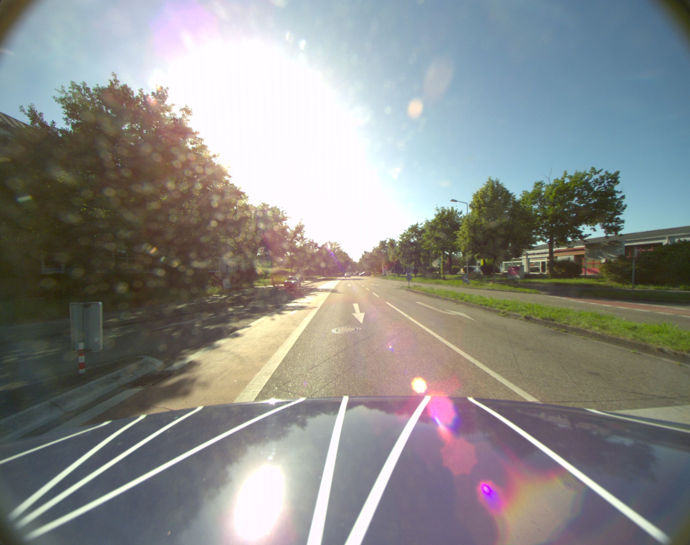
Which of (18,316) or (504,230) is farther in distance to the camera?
(504,230)

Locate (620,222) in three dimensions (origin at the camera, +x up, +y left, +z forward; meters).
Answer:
(4.74, -24.79, 21.93)

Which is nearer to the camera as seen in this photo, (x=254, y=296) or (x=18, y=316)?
(x=18, y=316)

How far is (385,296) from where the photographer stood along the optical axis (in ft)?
53.3

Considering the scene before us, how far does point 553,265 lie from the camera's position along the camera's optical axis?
25.0 meters

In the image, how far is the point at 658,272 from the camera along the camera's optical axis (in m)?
16.6

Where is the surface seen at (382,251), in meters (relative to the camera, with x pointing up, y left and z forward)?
(6.65, -10.40, 68.86)

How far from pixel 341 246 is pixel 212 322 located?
60604mm

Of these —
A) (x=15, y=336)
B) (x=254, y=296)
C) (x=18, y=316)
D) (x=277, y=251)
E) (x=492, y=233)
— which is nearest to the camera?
(x=15, y=336)

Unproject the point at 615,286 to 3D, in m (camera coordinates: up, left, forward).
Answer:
(-0.81, -19.92, 17.92)

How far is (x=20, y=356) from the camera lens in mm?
5904

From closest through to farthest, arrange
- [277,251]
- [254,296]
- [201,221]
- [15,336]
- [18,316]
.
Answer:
[15,336] → [18,316] → [201,221] → [254,296] → [277,251]

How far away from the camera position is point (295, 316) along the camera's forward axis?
9.96 metres

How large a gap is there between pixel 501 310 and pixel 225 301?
15.2m

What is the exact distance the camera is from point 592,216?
20369mm

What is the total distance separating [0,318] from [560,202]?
37714 mm

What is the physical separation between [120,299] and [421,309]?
14.6 meters

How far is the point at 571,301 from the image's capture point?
13.1 meters

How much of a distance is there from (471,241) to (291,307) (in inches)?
656

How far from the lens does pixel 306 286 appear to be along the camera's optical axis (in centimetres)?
3247

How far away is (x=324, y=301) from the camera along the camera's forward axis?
1503 centimetres

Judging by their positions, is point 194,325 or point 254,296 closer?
point 194,325

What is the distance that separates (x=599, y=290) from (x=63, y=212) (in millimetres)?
30676
